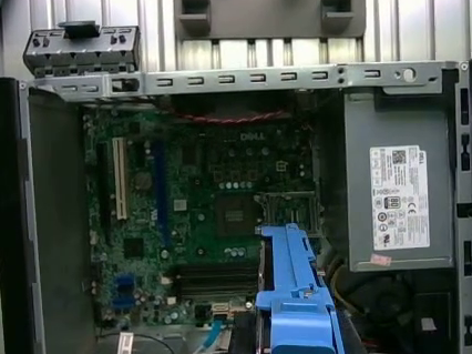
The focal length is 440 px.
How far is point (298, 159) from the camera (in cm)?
46.6
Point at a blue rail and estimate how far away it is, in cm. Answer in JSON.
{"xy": [291, 281], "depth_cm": 16.4}
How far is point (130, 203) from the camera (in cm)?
46.6
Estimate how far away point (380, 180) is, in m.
0.329
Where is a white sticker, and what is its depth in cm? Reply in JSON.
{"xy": [397, 193], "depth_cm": 32.9}
